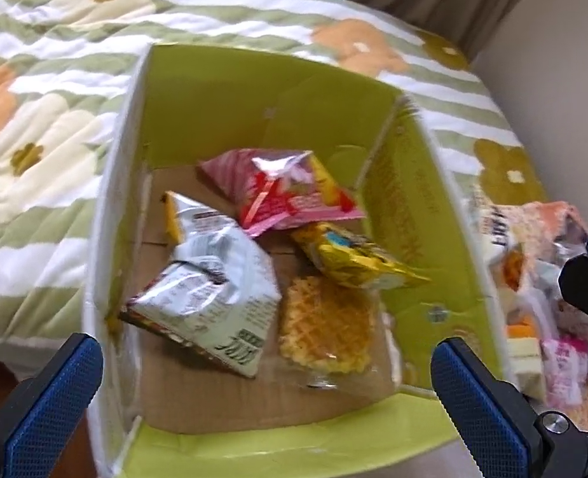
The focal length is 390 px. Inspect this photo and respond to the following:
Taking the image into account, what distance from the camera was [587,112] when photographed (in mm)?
975

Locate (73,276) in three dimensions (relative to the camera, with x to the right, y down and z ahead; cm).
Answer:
(-32.2, 5.7, 51.0)

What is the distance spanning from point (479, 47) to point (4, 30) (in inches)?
71.76

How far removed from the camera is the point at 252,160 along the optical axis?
0.37 m

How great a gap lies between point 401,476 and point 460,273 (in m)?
0.20

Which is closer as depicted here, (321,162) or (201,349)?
(201,349)

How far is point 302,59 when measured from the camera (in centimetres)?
37.9

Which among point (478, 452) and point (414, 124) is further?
point (414, 124)

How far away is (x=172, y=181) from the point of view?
1.333 feet

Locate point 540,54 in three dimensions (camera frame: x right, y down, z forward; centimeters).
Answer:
(95.2, -68.7, 115.8)

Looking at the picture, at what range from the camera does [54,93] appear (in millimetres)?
693

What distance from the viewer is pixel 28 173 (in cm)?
58.8

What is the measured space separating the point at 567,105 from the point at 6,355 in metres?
1.67

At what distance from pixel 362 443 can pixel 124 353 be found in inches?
7.81

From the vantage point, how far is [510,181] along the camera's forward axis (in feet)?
3.42

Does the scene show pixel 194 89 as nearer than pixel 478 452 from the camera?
No

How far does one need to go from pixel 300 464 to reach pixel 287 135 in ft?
1.10

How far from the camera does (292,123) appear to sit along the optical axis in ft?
1.39

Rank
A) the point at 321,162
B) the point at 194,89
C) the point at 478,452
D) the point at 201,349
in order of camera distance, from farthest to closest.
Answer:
1. the point at 321,162
2. the point at 194,89
3. the point at 201,349
4. the point at 478,452

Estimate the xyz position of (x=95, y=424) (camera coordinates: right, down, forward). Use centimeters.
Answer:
(-9.7, 9.3, 16.1)

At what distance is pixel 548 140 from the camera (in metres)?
1.15

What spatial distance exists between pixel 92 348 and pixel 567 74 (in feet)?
4.97

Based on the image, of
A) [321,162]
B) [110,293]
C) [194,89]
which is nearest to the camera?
[110,293]
